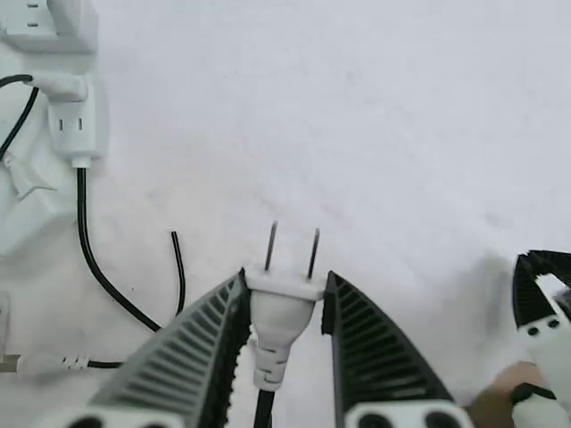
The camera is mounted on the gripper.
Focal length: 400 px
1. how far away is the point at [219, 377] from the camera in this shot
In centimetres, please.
8.7 centimetres
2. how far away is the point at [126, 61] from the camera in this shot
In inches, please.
11.0 inches
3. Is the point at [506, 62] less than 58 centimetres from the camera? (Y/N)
Y
